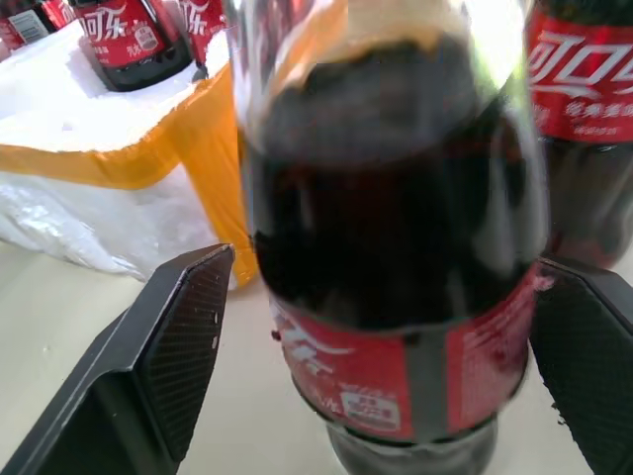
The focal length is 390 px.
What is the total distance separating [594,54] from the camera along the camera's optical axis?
10.2 cm

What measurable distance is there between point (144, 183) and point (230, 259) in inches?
2.54

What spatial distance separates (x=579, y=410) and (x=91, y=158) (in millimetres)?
148

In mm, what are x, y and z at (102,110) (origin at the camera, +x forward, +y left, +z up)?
(241, 132, 79)

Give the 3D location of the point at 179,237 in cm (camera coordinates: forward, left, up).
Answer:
(16.8, 5.7, 0.0)

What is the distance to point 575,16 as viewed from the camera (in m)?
0.100

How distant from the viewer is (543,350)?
0.077m

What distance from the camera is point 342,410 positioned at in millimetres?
71

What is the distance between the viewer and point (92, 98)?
0.249 m

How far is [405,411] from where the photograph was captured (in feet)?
0.220

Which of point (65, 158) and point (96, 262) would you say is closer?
point (65, 158)

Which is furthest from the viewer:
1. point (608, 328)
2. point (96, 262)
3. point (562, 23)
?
point (96, 262)

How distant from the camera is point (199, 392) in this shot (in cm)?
7.3

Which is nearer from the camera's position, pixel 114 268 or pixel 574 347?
pixel 574 347

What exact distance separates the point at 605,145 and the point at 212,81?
0.135 metres

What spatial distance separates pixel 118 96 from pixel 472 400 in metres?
0.263

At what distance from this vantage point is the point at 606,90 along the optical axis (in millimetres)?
106

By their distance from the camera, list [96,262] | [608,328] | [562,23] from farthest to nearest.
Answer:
[96,262], [562,23], [608,328]

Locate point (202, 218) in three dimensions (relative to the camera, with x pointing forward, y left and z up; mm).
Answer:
(164, 46, 8)

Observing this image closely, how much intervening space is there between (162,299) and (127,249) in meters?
0.140

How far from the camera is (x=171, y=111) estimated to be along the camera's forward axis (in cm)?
13.9

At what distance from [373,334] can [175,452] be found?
3.9cm
